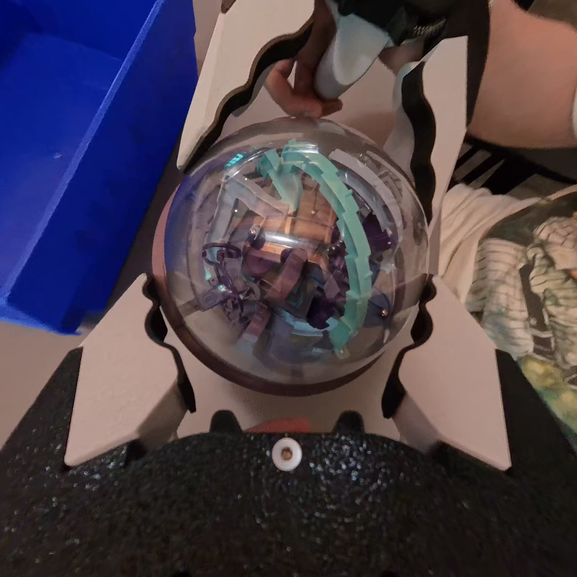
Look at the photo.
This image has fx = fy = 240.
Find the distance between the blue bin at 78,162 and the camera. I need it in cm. It's roughly 13.3 cm from the lens.
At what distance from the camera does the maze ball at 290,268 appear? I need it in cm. About 10.5 cm from the camera.
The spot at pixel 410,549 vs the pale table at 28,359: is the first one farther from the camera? nope
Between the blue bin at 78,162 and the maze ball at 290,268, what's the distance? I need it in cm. That's roughly 13.4 cm.
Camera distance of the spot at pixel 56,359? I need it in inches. 7.8 in.
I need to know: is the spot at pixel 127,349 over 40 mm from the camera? yep
